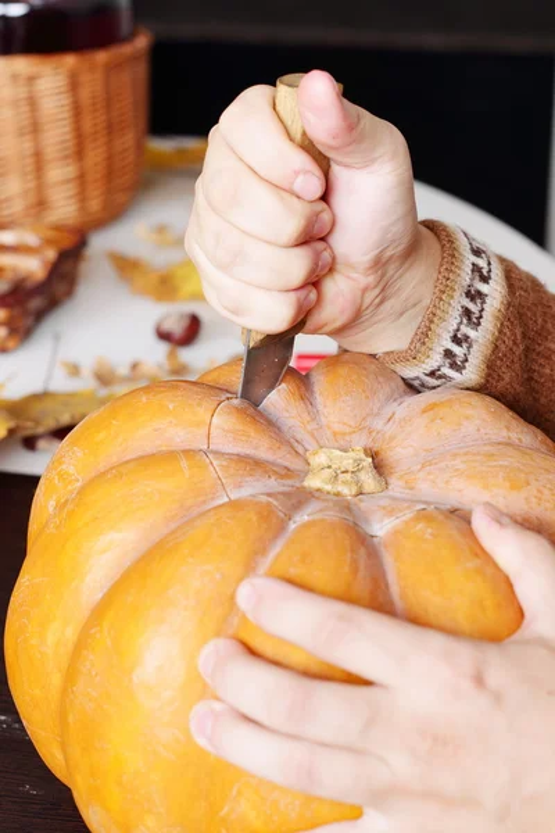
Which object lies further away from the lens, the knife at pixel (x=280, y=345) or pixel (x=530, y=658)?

the knife at pixel (x=280, y=345)

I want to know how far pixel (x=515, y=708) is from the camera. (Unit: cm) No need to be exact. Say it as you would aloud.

forty-nine centimetres

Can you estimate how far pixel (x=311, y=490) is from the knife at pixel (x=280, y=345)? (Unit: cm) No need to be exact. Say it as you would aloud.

eight centimetres

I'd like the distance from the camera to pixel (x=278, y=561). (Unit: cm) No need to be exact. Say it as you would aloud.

fifty-two centimetres

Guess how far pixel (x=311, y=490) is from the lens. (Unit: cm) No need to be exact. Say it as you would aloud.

fifty-six centimetres

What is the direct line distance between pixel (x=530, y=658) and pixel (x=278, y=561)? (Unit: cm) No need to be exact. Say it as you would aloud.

nine centimetres

